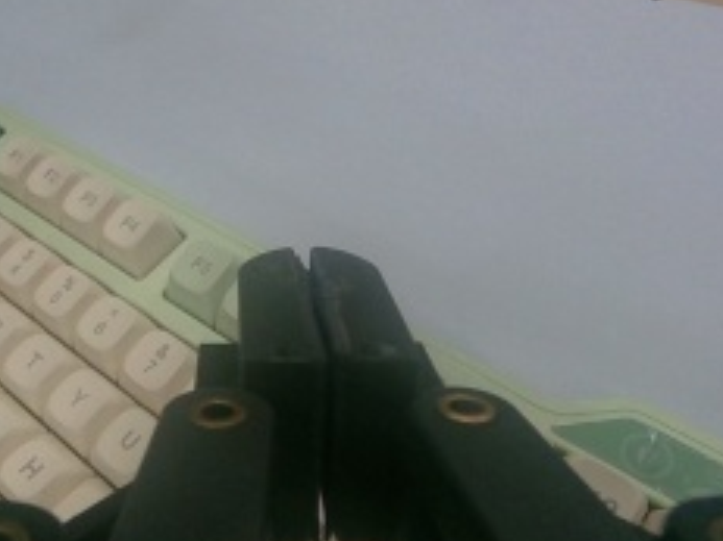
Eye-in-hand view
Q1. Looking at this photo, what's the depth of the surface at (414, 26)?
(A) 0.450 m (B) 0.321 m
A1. (B)

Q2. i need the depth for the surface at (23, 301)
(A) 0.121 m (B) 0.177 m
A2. (B)

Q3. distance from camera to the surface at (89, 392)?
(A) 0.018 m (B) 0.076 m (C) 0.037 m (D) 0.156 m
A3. (D)

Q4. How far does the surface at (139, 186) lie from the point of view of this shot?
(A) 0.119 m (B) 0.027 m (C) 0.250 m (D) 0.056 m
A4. (C)

